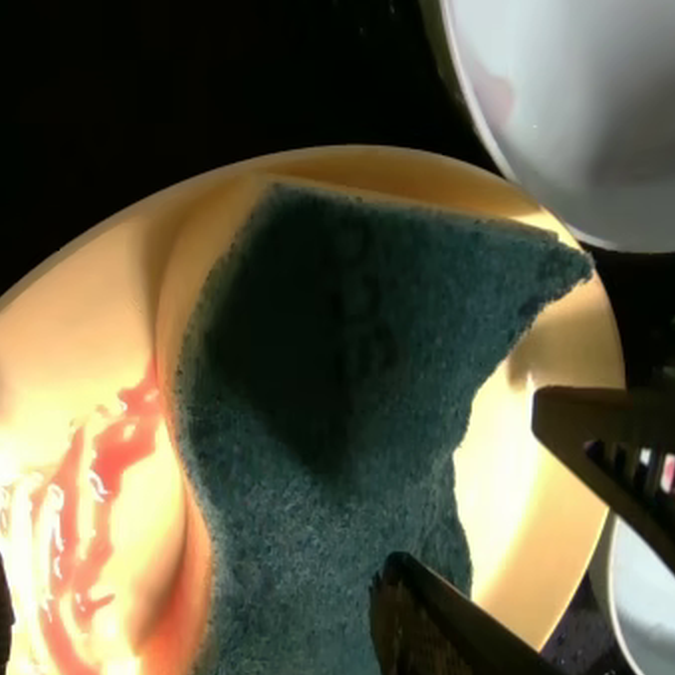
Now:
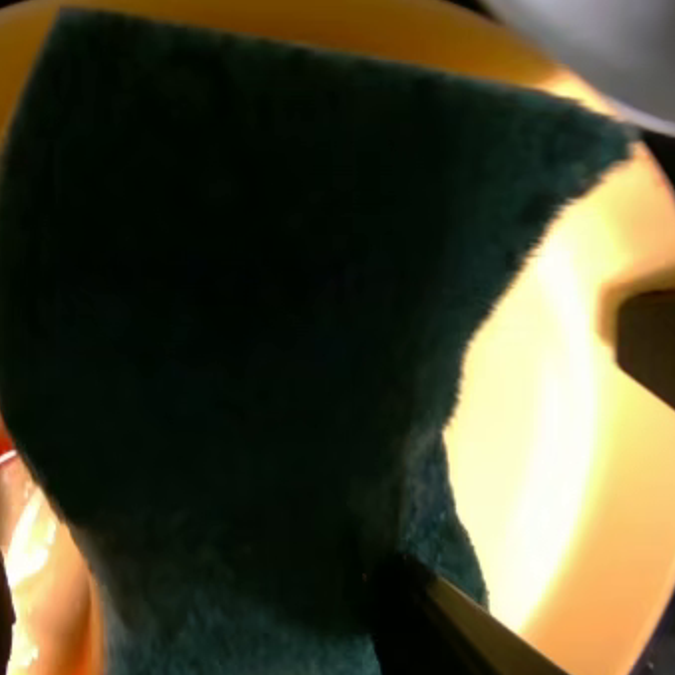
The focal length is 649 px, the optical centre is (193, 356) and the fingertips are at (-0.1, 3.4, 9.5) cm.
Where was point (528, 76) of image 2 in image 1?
[520, 213]
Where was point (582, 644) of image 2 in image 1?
[523, 609]
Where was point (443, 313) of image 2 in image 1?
[468, 372]
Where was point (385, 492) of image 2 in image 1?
[420, 491]
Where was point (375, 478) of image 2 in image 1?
[416, 480]
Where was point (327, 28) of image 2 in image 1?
[404, 184]
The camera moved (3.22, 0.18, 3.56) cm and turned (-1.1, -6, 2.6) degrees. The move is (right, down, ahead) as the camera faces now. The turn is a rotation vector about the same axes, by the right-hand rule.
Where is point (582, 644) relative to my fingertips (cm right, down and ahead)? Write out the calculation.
In image 1: (523, 609)
Lens distortion: small
With the camera's turn undone = (523, 609) rotated by (1.1, 6, -2.6) degrees = (623, 593)
Shift in y = 593 − 644 = -51 px
Pixels from centre = 593 − 356 = 237 px
Depth = (focal length × move down − pixels from centre × move ahead) ÷ shift = (649 × 0.18 − 237 × 3.56) ÷ (-51) = (116.82 − 843.72) ÷ (-51) = -726.9 ÷ (-51) = 14.3 cm
Right of the camera = (x − centre x) × depth ÷ focal length = (582 − 193) × 14.3 ÷ 649 = 8.6 cm
Down from the camera = (y − centre y) × depth ÷ focal length = (644 − 356) × 14.3 ÷ 649 = 6.3 cm
From the fingertips = (right, down, depth) − fingertips = (8.6, 6.3, 14.3) − (-0.1, 3.4, 9.5) = (8.7, 2.9, 4.8) cm
Between the fingers? no
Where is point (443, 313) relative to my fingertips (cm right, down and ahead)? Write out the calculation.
In image 1: (468, 372)
Lens distortion: small
With the camera's turn undone = (468, 372) rotated by (1.1, 6, -2.6) degrees = (552, 345)
Shift in x = 552 − 443 = 109 px
Pixels from centre = 552 − 193 = 359 px
Depth = (focal length × move right − pixels from centre × move ahead) ÷ shift = (649 × 3.22 − 359 × 3.56) ÷ 109 = (2089.78 − 1278.04) ÷ 109 = 811.74 ÷ 109 = 7.4 cm
Right of the camera = (x − centre x) × depth ÷ focal length = (443 − 193) × 7.4 ÷ 649 = 2.9 cm
Down from the camera = (y − centre y) × depth ÷ focal length = (313 − 356) × 7.4 ÷ 649 = -0.5 cm
From the fingertips = (right, down, depth) − fingertips = (2.9, -0.5, 7.4) − (-0.1, 3.4, 9.5) = (3.0, -3.9, -2.1) cm
Between the fingers? no
